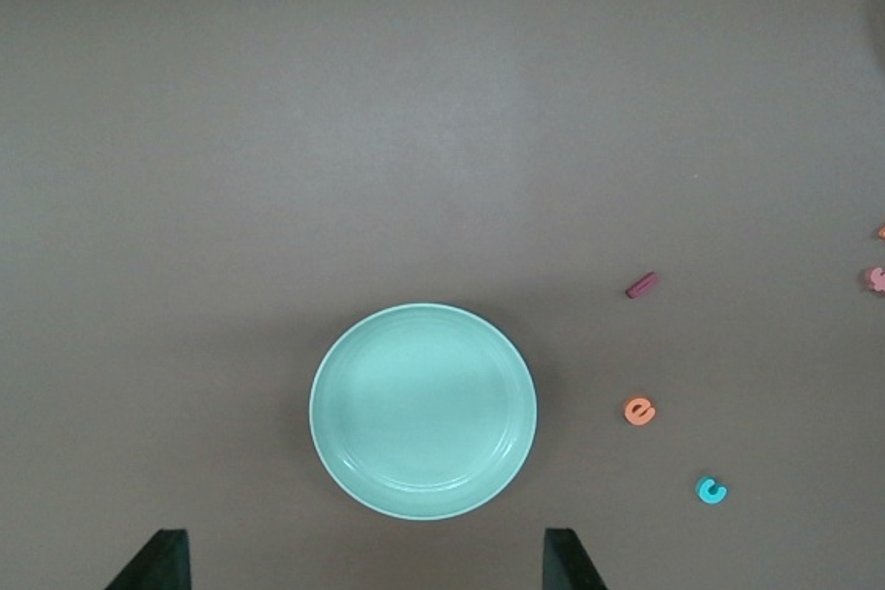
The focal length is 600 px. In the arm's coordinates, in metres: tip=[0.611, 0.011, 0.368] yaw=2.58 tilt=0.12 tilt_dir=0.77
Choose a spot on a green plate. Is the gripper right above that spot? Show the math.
Green plate: pixel (423, 394)
Where the gripper would land: (405, 305)
Error right in the picture ≈ 0.014 m
Error up in the picture ≈ -0.084 m
Picture right, in the arm's axes = (cos(yaw), sin(yaw)) = (cos(2.58), sin(2.58)) = (-0.846, 0.533)
Picture up, in the arm's axes = (-sin(yaw), cos(yaw)) = (-0.533, -0.846)
Move = error right * picture right + error up * picture up = 0.014 * (-0.846, 0.533) + (-0.084) * (-0.533, -0.846) = (0.033, 0.079) m
Goal = tip + move = (0.611, 0.011) + (0.033, 0.079) = (0.644, 0.090) m
Distance to move = sqrt(0.033^2 + 0.079^2) = 0.086 m
Lined up (within 0.02 m)? 0.086 >= 0.02, so no
